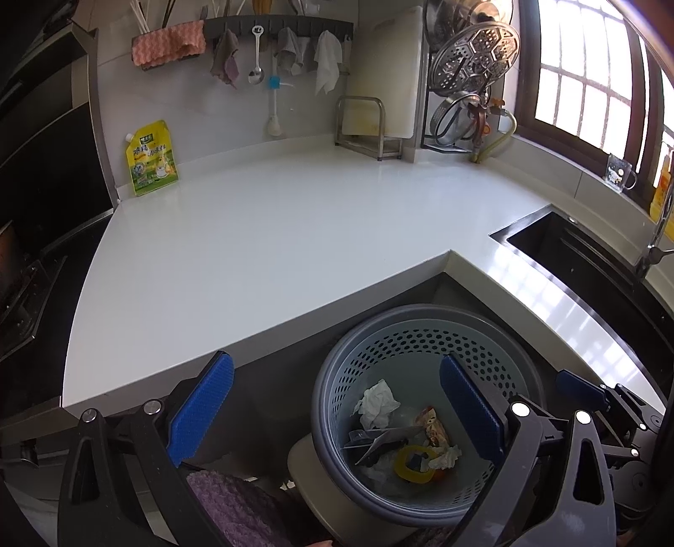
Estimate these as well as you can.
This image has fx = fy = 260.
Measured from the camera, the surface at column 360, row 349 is 12.1 inches away.
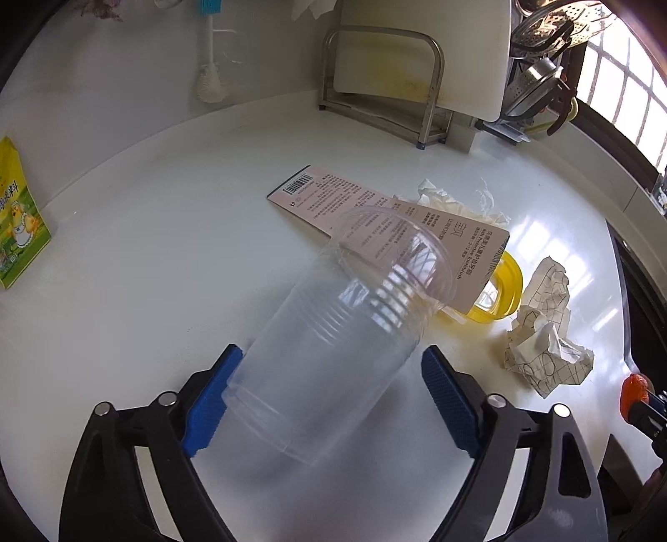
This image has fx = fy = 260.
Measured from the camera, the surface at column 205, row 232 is 7.1 inches away.
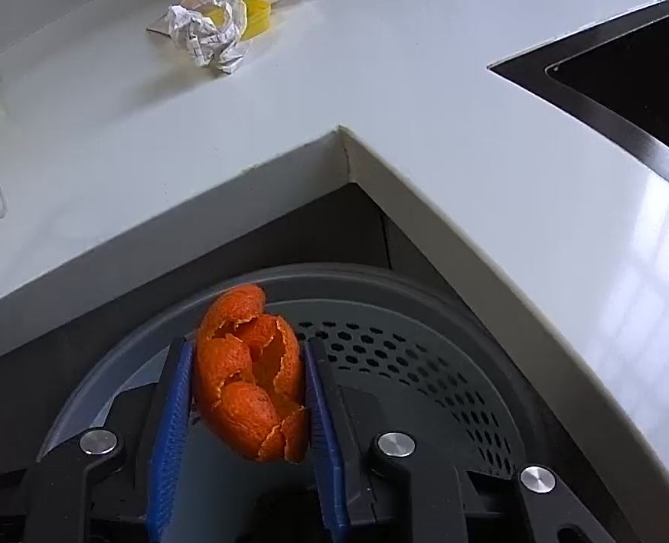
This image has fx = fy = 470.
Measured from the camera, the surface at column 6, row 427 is 10.2 inches away.
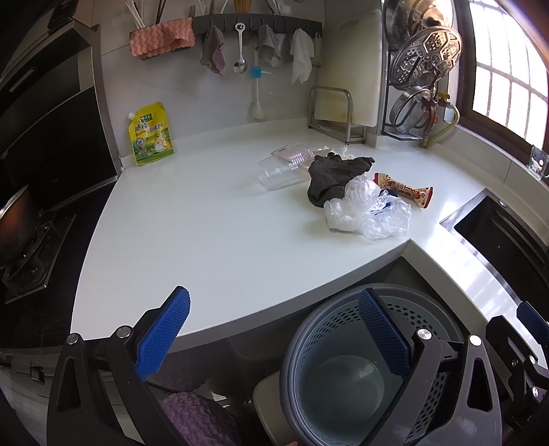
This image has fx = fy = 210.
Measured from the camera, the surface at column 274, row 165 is 13.4 inches away.
